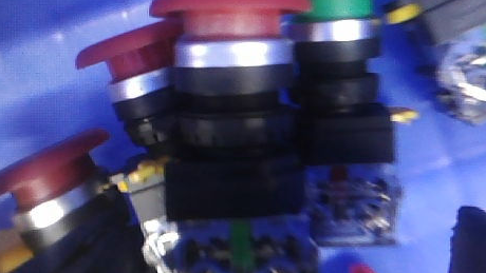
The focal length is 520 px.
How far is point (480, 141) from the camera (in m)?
0.177
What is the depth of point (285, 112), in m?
0.125
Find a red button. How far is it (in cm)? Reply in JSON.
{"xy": [48, 174], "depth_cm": 14.1}
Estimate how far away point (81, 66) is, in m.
0.143
